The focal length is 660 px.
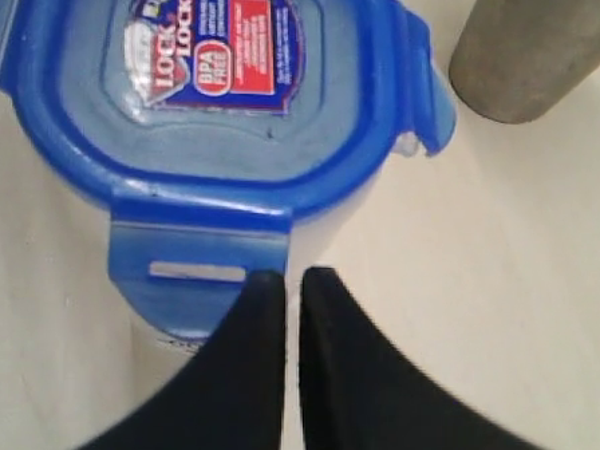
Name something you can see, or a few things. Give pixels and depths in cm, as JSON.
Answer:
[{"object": "lid", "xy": [205, 44], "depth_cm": 13.1}]

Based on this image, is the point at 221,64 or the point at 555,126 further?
the point at 555,126

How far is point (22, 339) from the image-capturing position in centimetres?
27.0

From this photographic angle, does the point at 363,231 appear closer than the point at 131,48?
No

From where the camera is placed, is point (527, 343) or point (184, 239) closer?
point (184, 239)

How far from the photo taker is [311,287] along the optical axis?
0.353 feet

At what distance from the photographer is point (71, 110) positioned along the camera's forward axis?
123 mm

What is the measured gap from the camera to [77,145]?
0.395 ft

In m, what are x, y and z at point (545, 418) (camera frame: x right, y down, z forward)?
(0.104, 0.081, 0.296)

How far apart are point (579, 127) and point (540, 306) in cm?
10.8

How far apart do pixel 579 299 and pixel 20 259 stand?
0.25 metres

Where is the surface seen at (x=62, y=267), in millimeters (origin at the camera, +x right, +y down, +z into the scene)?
(-102, 18, 284)

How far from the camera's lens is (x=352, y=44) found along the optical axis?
0.460 feet

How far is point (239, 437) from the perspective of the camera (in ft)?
0.22

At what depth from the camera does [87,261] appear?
0.29 metres

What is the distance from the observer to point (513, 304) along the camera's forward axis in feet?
1.03

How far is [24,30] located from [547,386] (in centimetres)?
26.1

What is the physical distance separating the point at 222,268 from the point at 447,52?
278mm
